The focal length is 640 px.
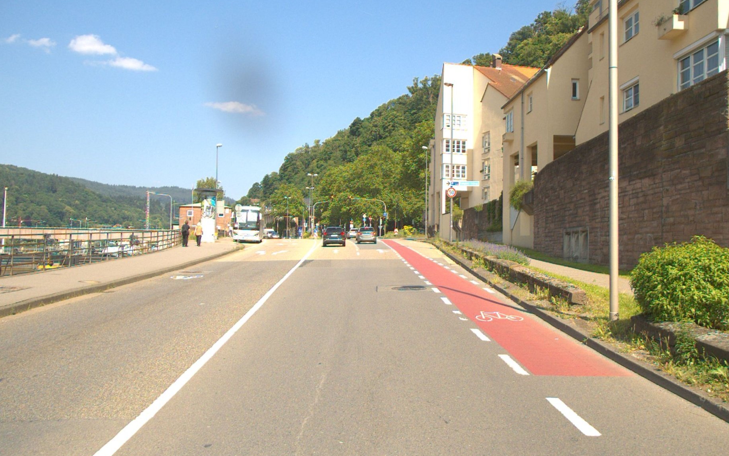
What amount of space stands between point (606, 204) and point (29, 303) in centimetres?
1608

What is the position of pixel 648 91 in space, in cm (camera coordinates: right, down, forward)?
(1048, -482, 2367)

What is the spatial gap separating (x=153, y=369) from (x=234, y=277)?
13022 millimetres

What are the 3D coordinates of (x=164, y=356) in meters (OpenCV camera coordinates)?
(-2.40, 1.46, 7.71)

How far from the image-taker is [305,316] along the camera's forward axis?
1090 cm

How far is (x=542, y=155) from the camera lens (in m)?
36.2

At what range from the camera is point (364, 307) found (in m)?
11.9

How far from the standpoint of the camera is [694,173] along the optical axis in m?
14.4

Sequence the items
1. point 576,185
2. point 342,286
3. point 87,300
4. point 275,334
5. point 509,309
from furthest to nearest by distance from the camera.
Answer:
point 576,185
point 342,286
point 87,300
point 509,309
point 275,334

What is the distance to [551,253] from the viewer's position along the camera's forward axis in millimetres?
26818

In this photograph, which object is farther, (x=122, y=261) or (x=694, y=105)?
(x=122, y=261)

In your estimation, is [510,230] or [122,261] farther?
[510,230]

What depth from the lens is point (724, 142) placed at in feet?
43.4

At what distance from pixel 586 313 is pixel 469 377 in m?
4.48

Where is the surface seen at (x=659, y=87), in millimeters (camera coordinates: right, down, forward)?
(10530, -4766, 22847)

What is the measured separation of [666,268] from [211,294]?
1015 cm

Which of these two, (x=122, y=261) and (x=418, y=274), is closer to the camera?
(x=418, y=274)

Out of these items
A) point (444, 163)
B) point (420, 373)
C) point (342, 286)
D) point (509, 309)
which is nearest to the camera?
point (420, 373)

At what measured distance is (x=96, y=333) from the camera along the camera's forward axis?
953cm

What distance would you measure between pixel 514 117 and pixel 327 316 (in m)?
33.9

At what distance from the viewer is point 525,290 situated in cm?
1360

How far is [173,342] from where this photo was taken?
8619 mm

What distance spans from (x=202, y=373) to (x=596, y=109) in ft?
84.1
